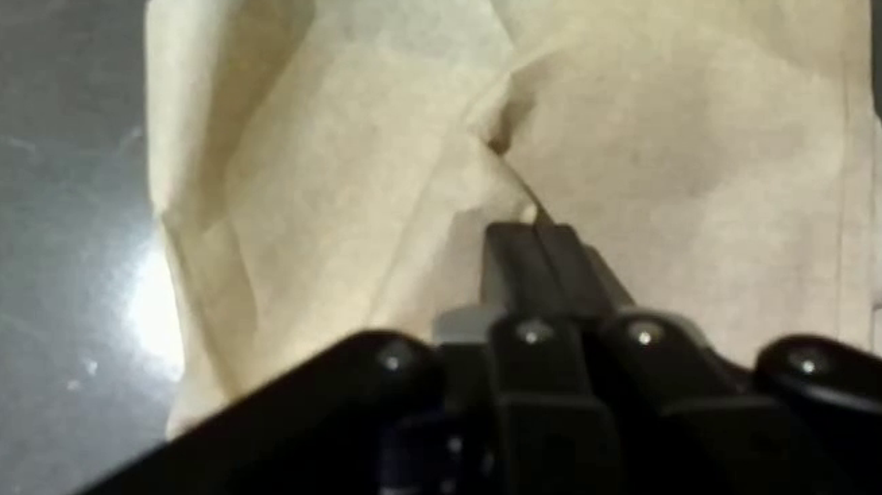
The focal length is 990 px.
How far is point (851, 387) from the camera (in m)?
0.115
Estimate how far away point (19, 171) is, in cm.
21.6
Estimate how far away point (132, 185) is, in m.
0.212
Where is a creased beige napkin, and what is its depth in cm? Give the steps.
Pixel: (559, 39)
Edge pixels: (148, 108), (869, 82)
Span in pixels = sqrt((869 - 148)^2 + (108 - 82)^2) = 721 px
Physical span: about 14.2 cm
Depth = focal length * physical span / span in pixels = 990 * 14.2 / 721 = 19.5 cm
